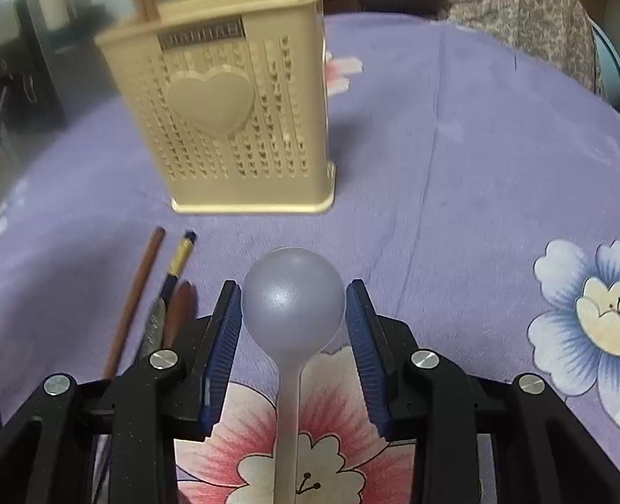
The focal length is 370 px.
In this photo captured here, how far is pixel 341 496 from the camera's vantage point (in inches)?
5.86

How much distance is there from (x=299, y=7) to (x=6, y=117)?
1.206 meters

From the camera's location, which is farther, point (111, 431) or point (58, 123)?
point (58, 123)

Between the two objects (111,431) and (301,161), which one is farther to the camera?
(301,161)

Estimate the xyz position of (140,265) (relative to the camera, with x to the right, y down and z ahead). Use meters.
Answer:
(-0.124, 0.013, 0.249)

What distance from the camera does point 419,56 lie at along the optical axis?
1.405 feet

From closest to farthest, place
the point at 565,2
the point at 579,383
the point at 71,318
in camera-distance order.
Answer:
the point at 579,383 → the point at 71,318 → the point at 565,2

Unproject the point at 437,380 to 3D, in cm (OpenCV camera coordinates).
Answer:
(2.7, 2.8, 7.3)

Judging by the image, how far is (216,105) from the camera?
20.4 cm

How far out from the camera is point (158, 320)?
0.698ft

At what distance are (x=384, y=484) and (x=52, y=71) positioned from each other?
3.512 feet

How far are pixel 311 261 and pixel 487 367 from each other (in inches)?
4.98

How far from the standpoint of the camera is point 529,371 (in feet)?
0.570

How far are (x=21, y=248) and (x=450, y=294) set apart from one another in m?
0.370

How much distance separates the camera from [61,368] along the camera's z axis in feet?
0.655

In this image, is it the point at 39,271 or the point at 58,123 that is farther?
the point at 58,123

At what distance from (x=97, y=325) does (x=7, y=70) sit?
984 millimetres

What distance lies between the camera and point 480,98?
35.0 cm

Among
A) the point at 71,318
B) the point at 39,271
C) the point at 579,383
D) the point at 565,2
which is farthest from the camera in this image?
the point at 565,2

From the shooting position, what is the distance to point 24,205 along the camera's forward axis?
319 mm

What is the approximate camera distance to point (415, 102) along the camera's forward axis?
0.355 meters

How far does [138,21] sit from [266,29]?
4.75 inches

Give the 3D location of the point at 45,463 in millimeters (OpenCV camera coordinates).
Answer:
(-45, 40, 44)
